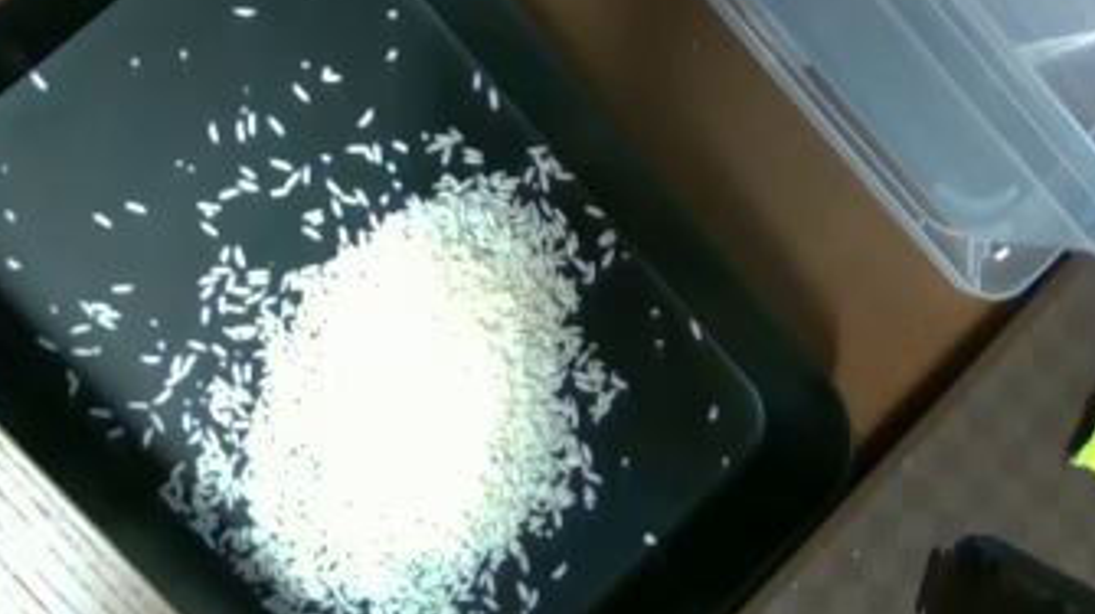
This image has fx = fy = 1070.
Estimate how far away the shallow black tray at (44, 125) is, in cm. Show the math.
True size ≈ 20.0 cm
Edge pixels: (115, 540), (583, 98)
Size in pixels = √((583 − 115)² + (540 − 98)²) = 644 px
Distance from the camera = focal length × true size / size in pixels = 1070 × 20.0 / 644 = 33.2 cm
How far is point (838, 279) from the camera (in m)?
0.367
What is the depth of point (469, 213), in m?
0.345
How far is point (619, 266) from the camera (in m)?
0.353
